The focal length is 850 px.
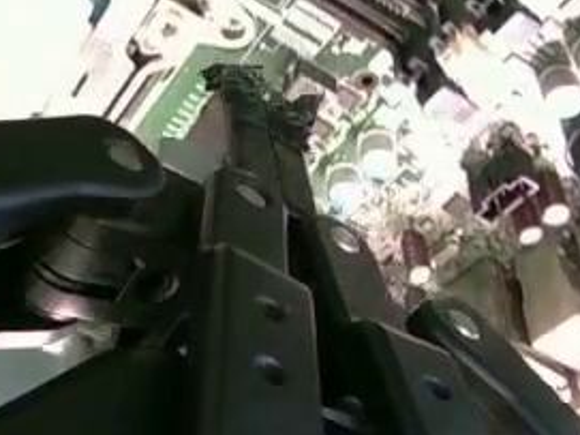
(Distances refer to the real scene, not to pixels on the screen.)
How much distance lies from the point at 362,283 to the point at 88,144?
1.62 inches

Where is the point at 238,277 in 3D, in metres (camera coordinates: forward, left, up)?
(0.094, 0.006, -0.007)

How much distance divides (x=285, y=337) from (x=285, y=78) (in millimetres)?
110

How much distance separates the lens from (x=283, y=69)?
0.621ft

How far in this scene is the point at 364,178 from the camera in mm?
205

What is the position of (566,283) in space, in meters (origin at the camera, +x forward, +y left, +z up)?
(0.208, -0.063, -0.015)

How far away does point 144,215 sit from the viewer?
0.363 ft

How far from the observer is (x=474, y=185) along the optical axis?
20.9 centimetres

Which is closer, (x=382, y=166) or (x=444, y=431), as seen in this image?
(x=444, y=431)

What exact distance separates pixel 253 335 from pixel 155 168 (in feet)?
0.12

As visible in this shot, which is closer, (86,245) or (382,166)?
(86,245)

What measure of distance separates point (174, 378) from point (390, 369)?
24 millimetres

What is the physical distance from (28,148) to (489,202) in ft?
0.41

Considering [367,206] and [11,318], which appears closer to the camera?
[11,318]

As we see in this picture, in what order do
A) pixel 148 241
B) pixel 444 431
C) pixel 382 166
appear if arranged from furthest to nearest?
pixel 382 166 > pixel 148 241 > pixel 444 431

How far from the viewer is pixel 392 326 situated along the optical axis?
11.2cm

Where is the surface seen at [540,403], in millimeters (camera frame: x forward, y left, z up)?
(111, -31, -23)

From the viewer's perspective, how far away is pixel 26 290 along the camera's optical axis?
10.5 centimetres

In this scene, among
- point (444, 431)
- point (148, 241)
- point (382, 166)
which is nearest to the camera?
point (444, 431)

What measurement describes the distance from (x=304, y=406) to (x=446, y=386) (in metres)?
0.02

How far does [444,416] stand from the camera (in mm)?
89

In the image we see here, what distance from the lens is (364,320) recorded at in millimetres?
102

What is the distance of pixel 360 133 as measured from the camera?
0.660ft
